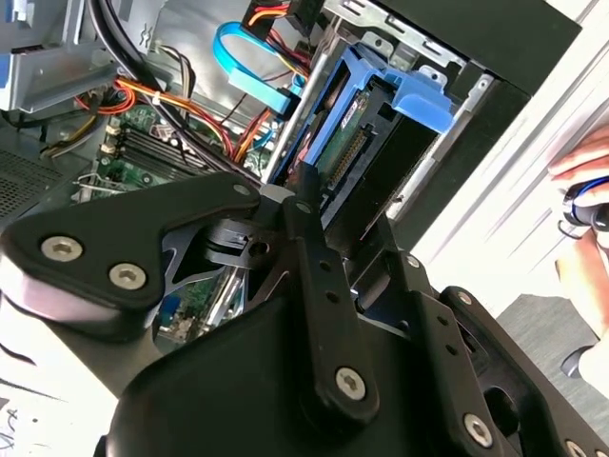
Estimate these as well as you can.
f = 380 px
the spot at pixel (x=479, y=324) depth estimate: 11 cm
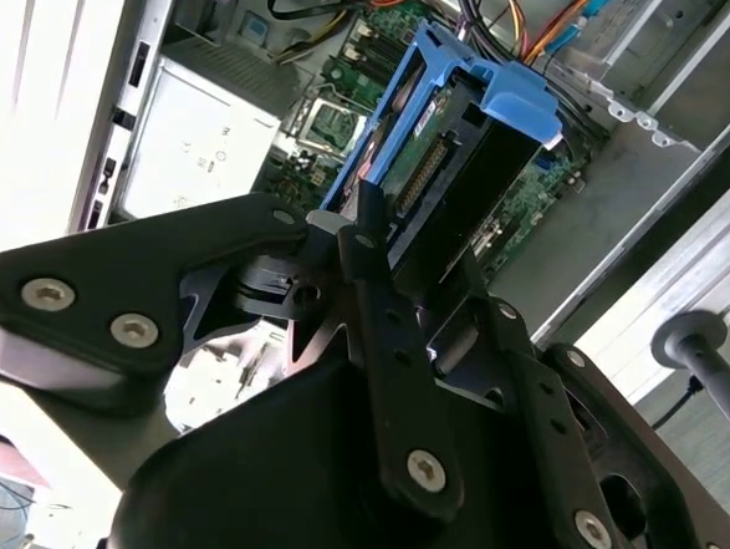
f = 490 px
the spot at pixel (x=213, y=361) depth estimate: 60 cm
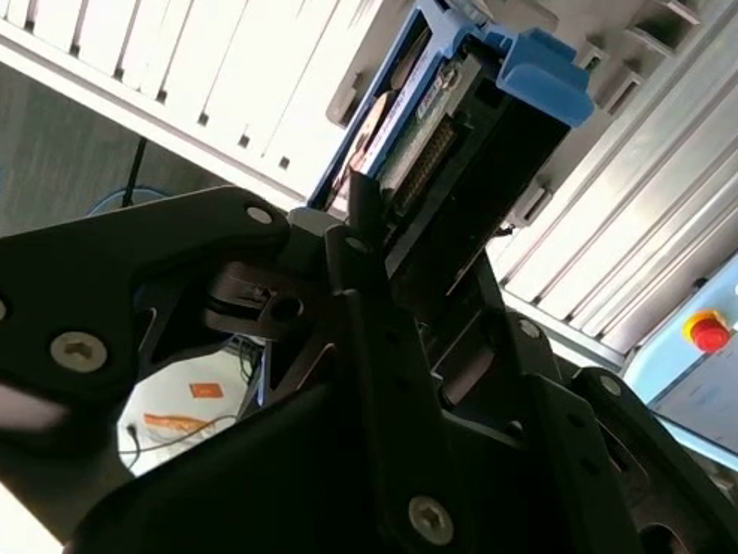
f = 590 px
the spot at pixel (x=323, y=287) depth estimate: 11 cm
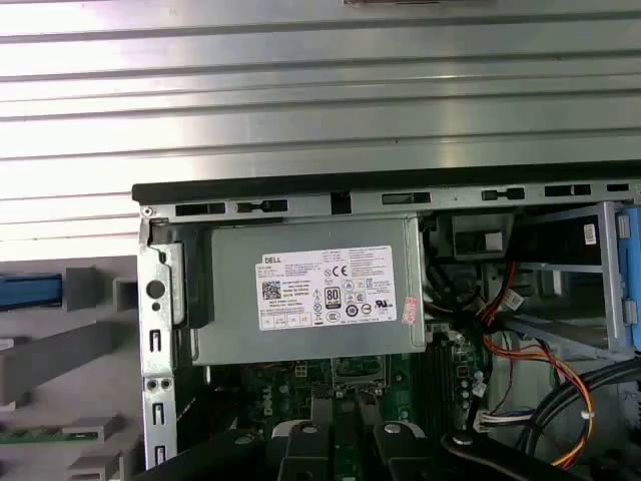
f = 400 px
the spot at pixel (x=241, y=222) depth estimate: 22 cm
